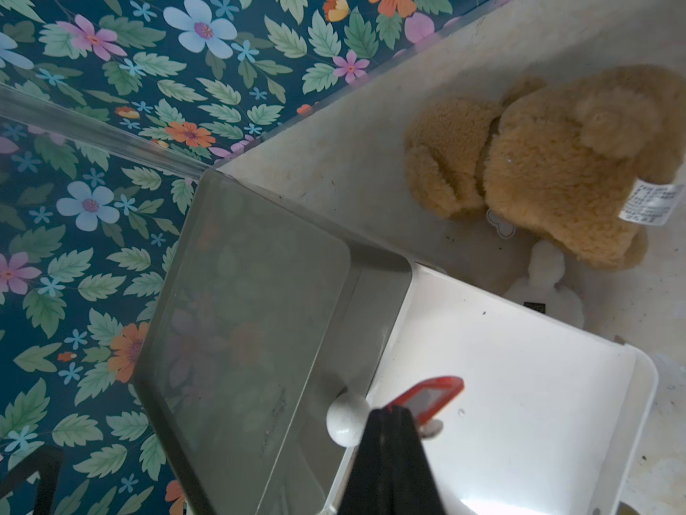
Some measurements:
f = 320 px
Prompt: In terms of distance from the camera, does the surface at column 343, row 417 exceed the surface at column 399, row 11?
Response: no

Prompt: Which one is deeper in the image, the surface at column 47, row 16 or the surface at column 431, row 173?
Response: the surface at column 47, row 16

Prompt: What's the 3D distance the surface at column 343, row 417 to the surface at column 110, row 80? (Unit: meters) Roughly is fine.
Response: 0.64 m

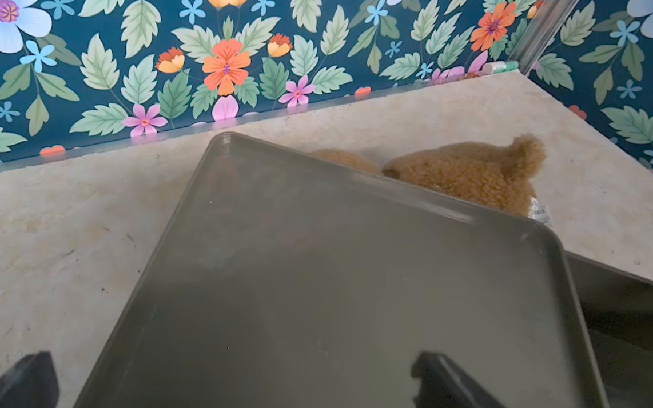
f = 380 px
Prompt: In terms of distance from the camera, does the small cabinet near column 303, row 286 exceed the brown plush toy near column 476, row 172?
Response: no

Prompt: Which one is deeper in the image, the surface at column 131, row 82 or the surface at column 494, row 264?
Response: the surface at column 131, row 82

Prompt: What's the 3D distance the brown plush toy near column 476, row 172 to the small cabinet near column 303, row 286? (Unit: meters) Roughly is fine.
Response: 0.27 m

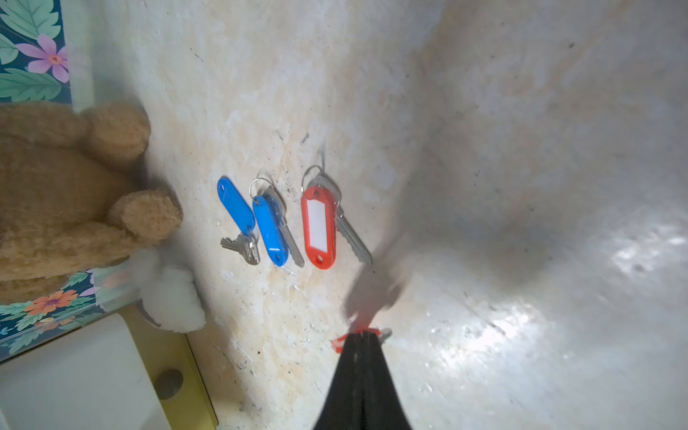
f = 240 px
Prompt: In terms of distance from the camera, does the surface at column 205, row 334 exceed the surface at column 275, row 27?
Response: yes

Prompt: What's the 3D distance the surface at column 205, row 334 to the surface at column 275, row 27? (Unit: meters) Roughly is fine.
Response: 0.31 m

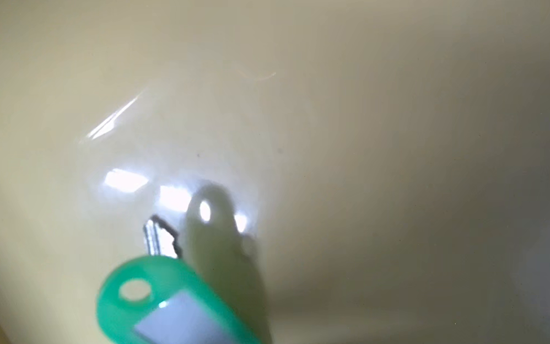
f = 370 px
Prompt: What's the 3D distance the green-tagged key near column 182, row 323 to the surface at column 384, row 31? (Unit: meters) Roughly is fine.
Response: 0.07 m

